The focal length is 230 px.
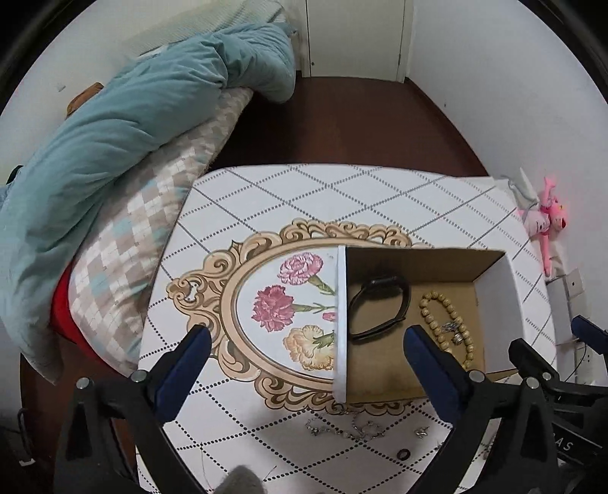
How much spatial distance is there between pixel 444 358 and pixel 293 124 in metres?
1.368

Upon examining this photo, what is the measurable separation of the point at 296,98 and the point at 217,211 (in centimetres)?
149.5

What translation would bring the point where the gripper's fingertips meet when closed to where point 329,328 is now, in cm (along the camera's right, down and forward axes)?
(2.3, 3.4, 9.1)

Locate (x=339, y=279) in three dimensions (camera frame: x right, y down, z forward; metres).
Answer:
(0.025, 0.015, 0.170)

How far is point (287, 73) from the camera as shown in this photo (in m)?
0.710

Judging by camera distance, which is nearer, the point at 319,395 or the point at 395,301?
the point at 319,395

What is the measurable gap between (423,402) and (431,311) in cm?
9.7

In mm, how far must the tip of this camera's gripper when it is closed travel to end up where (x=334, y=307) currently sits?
106

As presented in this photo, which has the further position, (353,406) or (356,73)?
(356,73)

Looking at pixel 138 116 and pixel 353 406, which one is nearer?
pixel 353 406

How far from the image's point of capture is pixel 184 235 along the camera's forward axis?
0.928 feet

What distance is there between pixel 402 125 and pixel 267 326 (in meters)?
1.430

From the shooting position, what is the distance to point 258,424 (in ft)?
0.580

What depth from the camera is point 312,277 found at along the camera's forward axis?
9.74 inches

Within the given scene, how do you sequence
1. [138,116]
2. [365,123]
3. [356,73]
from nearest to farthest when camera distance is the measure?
[138,116] → [365,123] → [356,73]

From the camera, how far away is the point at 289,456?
0.160 metres

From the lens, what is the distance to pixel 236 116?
0.517m

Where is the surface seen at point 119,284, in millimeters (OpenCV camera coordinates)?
(-251, 35, 236)

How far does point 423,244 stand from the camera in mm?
260

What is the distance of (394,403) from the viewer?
0.180 m

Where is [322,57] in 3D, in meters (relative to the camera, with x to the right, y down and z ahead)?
(0.136, -1.707, 1.435)

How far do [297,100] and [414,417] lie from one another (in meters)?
1.715

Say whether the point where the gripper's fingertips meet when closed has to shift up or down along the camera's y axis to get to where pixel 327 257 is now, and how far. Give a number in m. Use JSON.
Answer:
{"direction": "up", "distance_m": 0.036}

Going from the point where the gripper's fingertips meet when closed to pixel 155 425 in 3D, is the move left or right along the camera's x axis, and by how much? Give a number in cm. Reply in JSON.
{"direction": "left", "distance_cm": 4.2}

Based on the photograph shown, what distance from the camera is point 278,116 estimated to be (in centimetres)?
122.9

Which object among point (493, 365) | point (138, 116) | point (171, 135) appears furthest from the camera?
point (171, 135)

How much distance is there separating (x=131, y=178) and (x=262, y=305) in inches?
13.02
